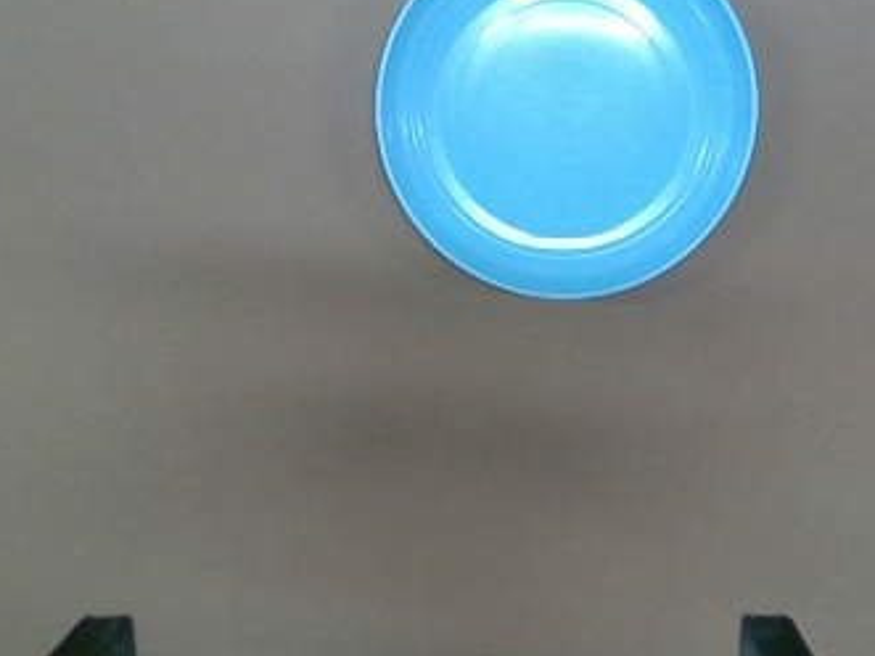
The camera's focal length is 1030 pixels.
What's the spacing between the jaw tips and the blue plate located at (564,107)? A rough figure will do.
41 cm in a straight line.
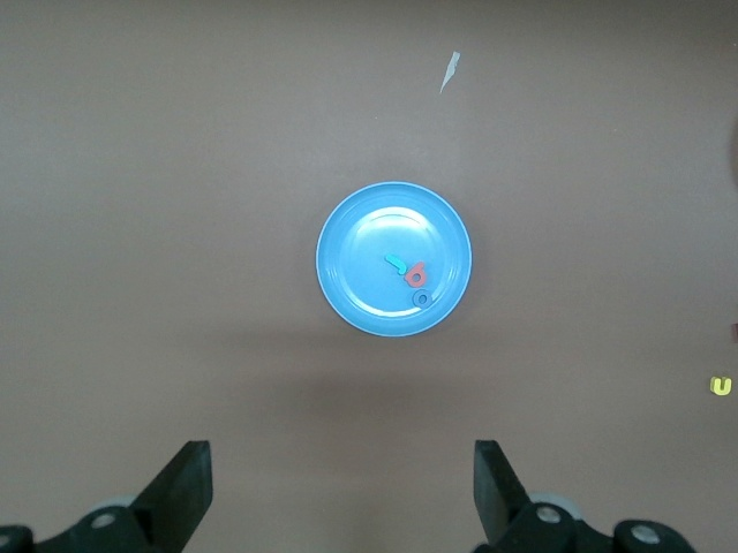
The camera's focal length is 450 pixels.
What's the spacing between the jaw tips and the blue plate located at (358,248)? A rough figure will do.
43 cm in a straight line.
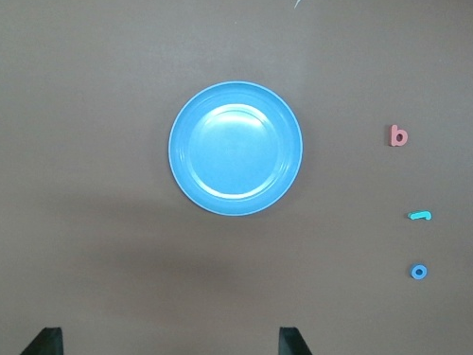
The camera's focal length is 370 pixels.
What's the spacing between the jaw tips and the blue plate located at (236,148)? A rough figure will do.
42 cm in a straight line.
